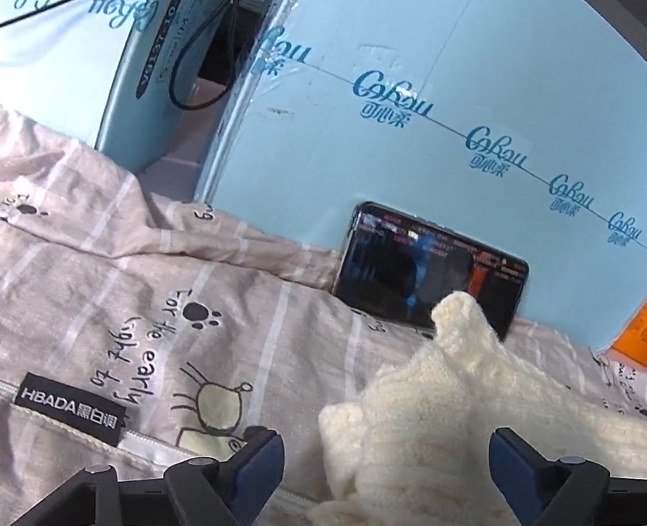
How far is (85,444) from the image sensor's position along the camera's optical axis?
0.467 feet

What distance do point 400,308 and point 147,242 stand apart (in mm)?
175

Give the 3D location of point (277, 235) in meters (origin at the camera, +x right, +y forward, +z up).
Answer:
(-0.030, 0.313, 0.018)

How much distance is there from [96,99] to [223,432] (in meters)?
0.220

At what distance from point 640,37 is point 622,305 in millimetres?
4362

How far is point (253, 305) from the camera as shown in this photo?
25.3 centimetres

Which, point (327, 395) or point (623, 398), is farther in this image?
point (623, 398)

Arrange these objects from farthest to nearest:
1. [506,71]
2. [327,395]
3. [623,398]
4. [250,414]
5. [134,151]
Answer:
1. [623,398]
2. [134,151]
3. [506,71]
4. [327,395]
5. [250,414]

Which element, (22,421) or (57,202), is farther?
(57,202)

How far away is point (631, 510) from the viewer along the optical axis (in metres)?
0.069

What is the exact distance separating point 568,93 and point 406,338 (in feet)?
0.704

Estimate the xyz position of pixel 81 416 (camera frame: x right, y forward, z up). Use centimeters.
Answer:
(-9.1, 15.1, -5.2)

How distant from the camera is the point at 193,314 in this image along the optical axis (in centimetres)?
22.6

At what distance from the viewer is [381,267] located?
1.038ft

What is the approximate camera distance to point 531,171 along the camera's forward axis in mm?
325

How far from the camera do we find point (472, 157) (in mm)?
310

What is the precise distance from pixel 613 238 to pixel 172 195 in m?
0.391

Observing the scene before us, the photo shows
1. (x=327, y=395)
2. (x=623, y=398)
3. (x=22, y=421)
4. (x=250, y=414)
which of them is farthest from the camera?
(x=623, y=398)

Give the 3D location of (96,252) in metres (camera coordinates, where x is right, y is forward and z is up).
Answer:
(-0.125, 0.239, 0.009)

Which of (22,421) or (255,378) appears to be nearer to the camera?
(22,421)

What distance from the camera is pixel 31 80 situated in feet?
0.838

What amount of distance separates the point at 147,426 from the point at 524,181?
11.81 inches

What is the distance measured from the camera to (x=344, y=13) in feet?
0.815
